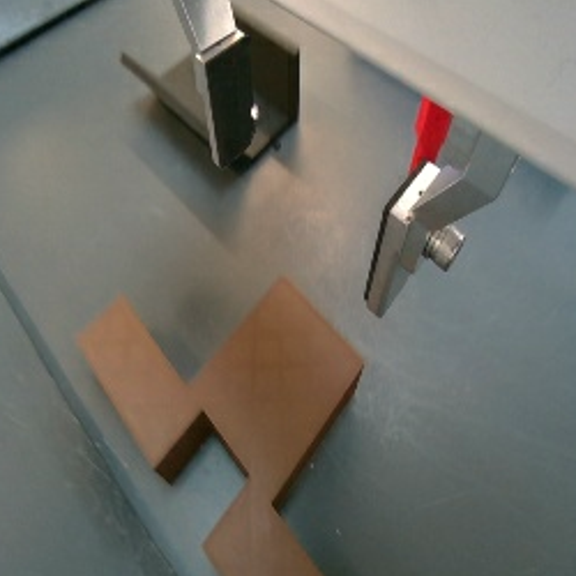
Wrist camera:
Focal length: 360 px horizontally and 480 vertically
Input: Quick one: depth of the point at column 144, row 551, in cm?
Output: It's about 16.7 cm away.
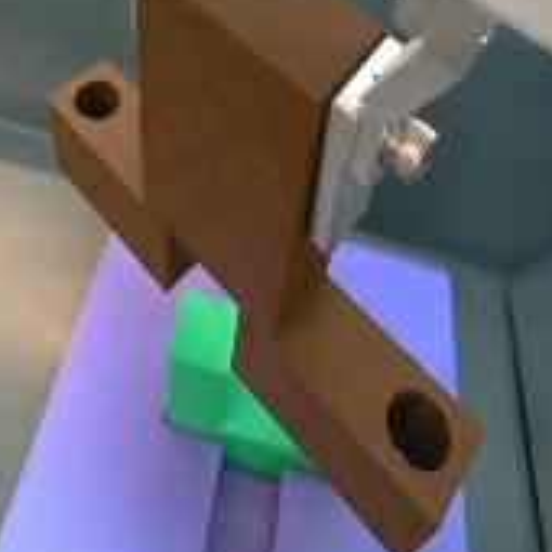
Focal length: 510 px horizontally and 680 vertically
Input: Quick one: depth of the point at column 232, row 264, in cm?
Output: It's about 15.5 cm away.
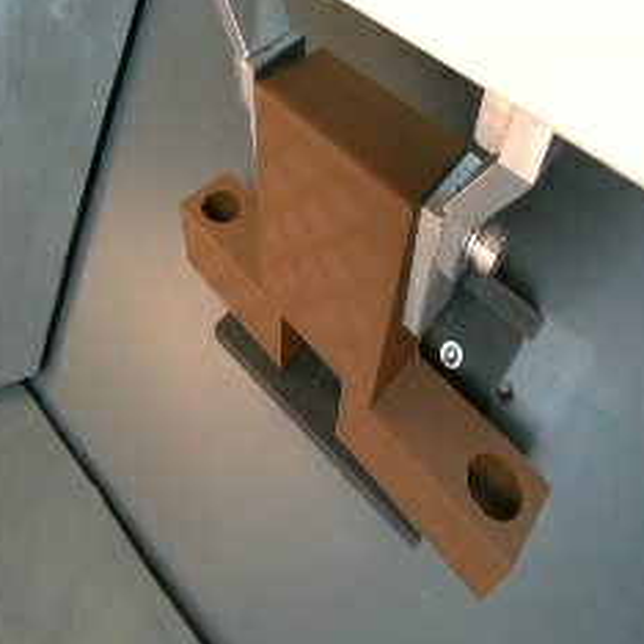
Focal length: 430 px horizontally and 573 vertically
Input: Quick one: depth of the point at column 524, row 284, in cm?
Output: It's about 18.6 cm away.
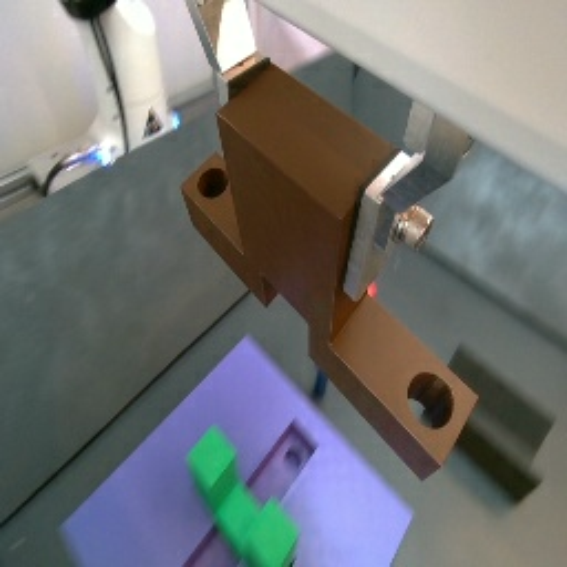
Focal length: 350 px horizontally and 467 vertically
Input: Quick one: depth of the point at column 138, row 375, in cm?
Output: It's about 43.7 cm away.
